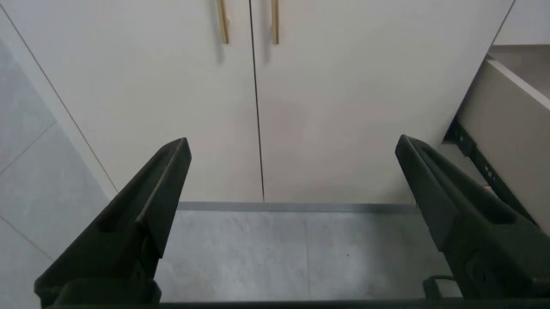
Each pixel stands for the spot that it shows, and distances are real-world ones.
1. Report the point-to-point distance between pixel (x=272, y=120) and pixel (x=83, y=63). Round it.
about 37 cm
2. What's the camera depth reading for pixel (x=272, y=120)? Round it.
about 59 cm
3. Camera-wise, pixel (x=238, y=31) or pixel (x=43, y=139), which is closer?
pixel (x=238, y=31)
